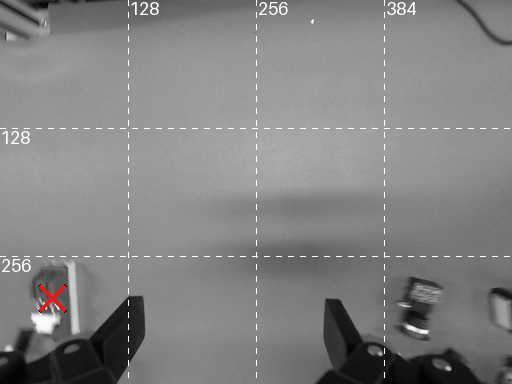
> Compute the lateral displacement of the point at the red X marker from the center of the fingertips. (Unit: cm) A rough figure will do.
Left: 30 cm.
